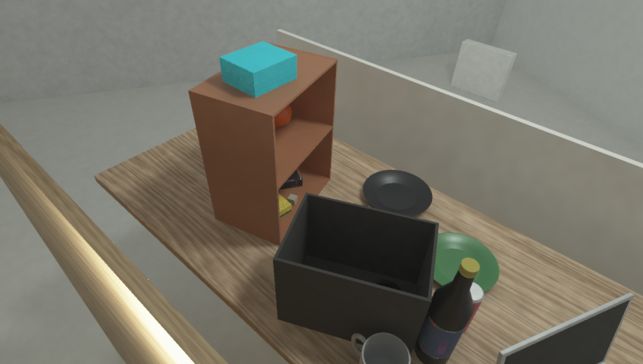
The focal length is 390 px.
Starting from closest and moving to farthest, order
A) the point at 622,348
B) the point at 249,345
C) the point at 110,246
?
1. the point at 110,246
2. the point at 622,348
3. the point at 249,345

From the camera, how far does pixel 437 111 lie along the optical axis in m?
1.26

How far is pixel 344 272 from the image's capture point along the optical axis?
3.256 feet

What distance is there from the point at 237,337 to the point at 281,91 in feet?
4.35

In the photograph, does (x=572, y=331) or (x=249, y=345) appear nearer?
(x=572, y=331)

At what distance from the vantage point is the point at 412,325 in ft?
2.47

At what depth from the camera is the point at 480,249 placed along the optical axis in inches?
41.19

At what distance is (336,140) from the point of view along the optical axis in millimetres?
1436

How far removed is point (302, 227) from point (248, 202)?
0.18m

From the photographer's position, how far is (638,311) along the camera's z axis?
938 mm

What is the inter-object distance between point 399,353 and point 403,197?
528mm

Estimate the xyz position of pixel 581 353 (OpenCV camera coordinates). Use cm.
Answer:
(50.7, 33.5, 76.2)

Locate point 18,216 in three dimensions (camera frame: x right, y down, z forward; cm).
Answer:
(-178.5, 20.3, 230.1)

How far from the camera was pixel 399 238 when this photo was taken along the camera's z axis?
89.1 centimetres

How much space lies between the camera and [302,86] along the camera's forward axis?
2.917 feet

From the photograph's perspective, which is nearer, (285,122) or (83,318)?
(285,122)

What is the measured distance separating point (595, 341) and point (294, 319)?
1.986 feet
